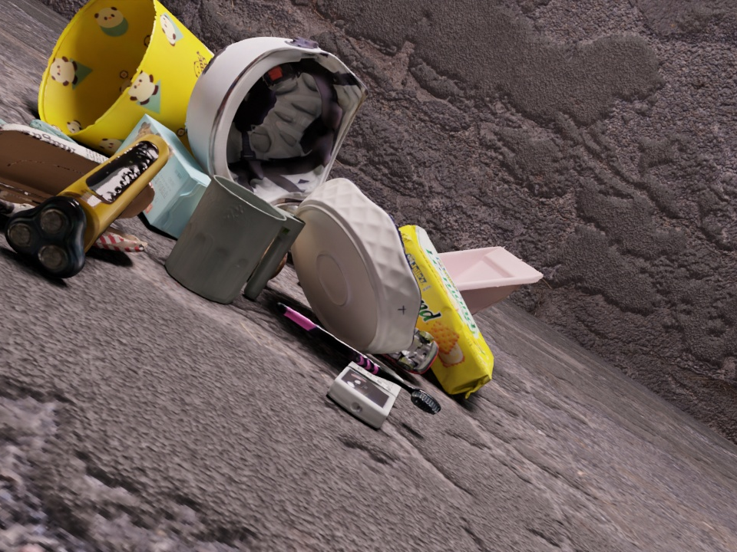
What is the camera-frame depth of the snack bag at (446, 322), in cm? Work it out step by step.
Edges: (399, 227), (481, 387)
Real size across the line of sight ~ 24.0 cm
Apparent size = sqrt((481 - 399)**2 + (387 - 227)**2) = 180 px
Focal length ~ 700 px
Distance = focal length * real size / apparent size = 700 * 24.0 / 180 = 93.3 cm
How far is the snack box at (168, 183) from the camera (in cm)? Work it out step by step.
Edges: (119, 147), (196, 206)
Real size across the line of sight ~ 11.7 cm
Apparent size = sqrt((196 - 119)**2 + (206 - 147)**2) = 97 px
Distance = focal length * real size / apparent size = 700 * 11.7 / 97 = 84.4 cm
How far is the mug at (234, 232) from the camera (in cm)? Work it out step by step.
Edges: (258, 196), (201, 297)
Real size across the line of sight ~ 11.8 cm
Apparent size = sqrt((258 - 201)**2 + (297 - 196)**2) = 116 px
Distance = focal length * real size / apparent size = 700 * 11.8 / 116 = 71.2 cm
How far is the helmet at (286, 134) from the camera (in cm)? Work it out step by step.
Edges: (308, 39), (240, 184)
Real size across the line of sight ~ 20.9 cm
Apparent size = sqrt((308 - 240)**2 + (184 - 39)**2) = 160 px
Distance = focal length * real size / apparent size = 700 * 20.9 / 160 = 91.4 cm
